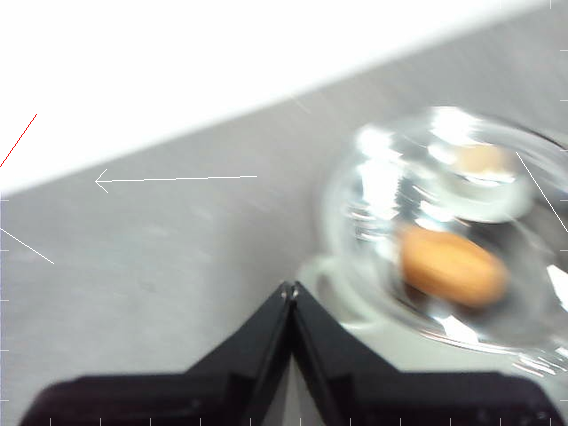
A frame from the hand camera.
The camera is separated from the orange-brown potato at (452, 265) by 35.3 cm.
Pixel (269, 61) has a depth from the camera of 66.9 cm.
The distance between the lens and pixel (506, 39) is 72.3 cm.
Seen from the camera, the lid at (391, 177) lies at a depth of 40.2 cm.
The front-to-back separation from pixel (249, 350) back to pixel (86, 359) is 36.9 cm.
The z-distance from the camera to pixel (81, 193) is 63.7 cm.
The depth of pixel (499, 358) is 27.2 cm.
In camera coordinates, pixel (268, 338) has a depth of 9.2 cm.
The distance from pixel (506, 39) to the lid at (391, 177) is 51.0 cm.
